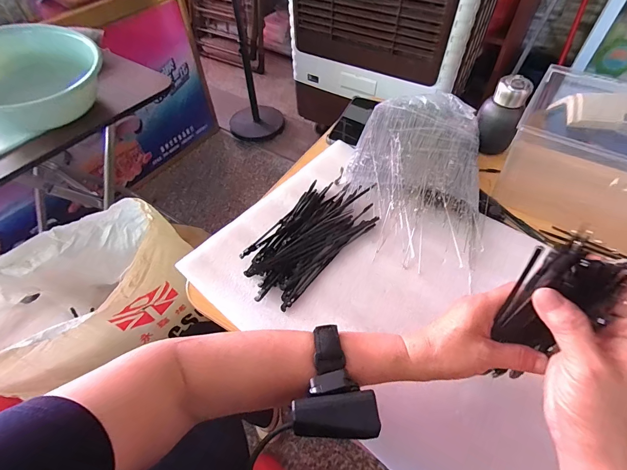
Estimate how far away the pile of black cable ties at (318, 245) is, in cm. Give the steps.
Edges: (255, 299), (373, 186)
Physical span ≈ 24.4 cm
Apparent span = √((373 − 255)² + (299 − 186)²) = 163 px
Focal length ≈ 330 px
Distance = focal length × physical span ÷ apparent span = 330 × 24.4 ÷ 163 = 49.4 cm
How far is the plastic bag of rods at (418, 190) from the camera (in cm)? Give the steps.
Edges: (420, 94), (420, 273)
Physical span ≈ 29.1 cm
Apparent span = 273 − 94 = 179 px
Distance = focal length × physical span ÷ apparent span = 330 × 29.1 ÷ 179 = 53.6 cm
